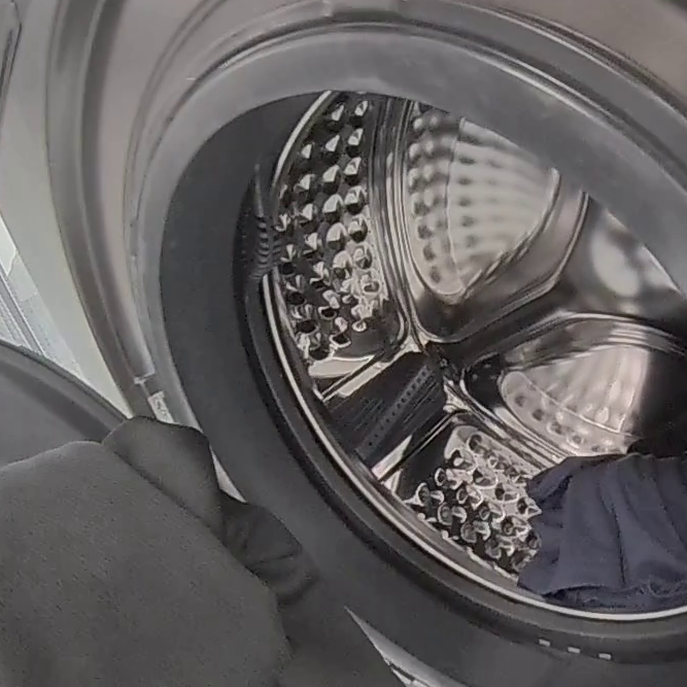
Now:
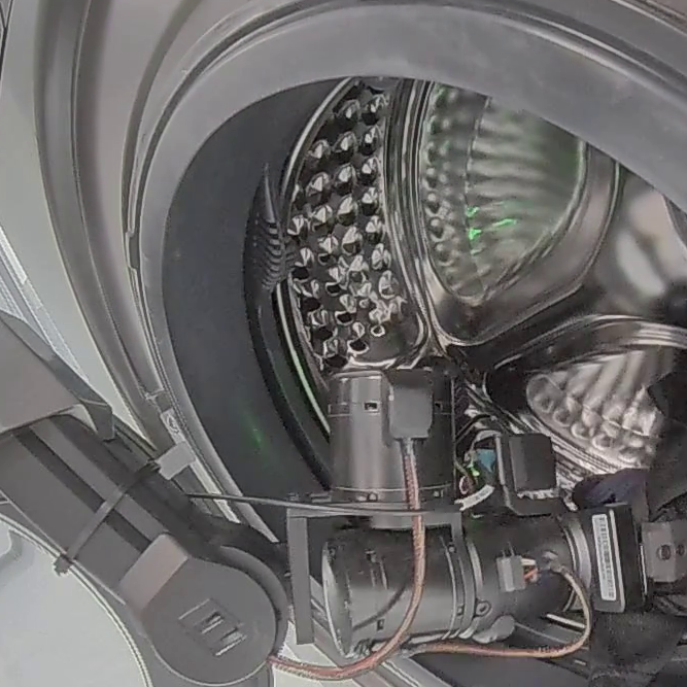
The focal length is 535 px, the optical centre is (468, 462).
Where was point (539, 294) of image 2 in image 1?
[514, 292]
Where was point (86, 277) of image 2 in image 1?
[83, 265]
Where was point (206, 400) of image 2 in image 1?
[194, 382]
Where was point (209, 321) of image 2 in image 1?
[200, 309]
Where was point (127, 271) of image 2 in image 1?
[124, 260]
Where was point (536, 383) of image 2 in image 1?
[511, 380]
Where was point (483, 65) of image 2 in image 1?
[443, 86]
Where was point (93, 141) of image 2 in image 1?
[98, 137]
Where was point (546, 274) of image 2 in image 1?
[521, 274]
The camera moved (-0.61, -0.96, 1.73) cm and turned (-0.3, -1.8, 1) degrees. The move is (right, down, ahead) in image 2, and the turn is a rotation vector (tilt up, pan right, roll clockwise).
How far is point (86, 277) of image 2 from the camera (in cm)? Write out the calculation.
Match in image 1: (83, 265)
Lens distortion: too large to triangulate
Depth by eye ≈ 23.8 cm
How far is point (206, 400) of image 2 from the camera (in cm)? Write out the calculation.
Match in image 1: (194, 382)
Lens distortion: too large to triangulate
Depth by eye ≈ 25.5 cm
